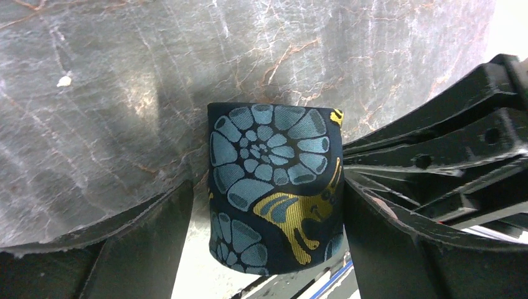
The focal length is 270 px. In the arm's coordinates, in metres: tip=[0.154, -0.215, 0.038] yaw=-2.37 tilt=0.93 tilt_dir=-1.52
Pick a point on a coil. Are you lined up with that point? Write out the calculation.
Coil: at (274, 186)
Going straight down, the gripper lands at: (264, 183)
Error right in the picture ≈ -0.019 m, ignoring height (the point only appears right of the landing spot because of the viewpoint)
Error up in the picture ≈ 0.012 m
Picture right, in the arm's axes = (cos(yaw), sin(yaw)) = (cos(-2.37), sin(-2.37)) = (-0.717, -0.697)
Picture up, in the arm's axes = (-sin(yaw), cos(yaw)) = (0.697, -0.717)
Move = error right × picture right + error up × picture up = -0.019 × (-0.717, -0.697) + 0.012 × (0.697, -0.717) = (0.022, 0.005) m
Target = tip + move = (0.154, -0.215) + (0.022, 0.005) = (0.176, -0.210) m
Length of the move = √(0.022² + 0.005²) = 0.023 m
Lined up (within 0.02 m)? 0.023 ≥ 0.02, so no
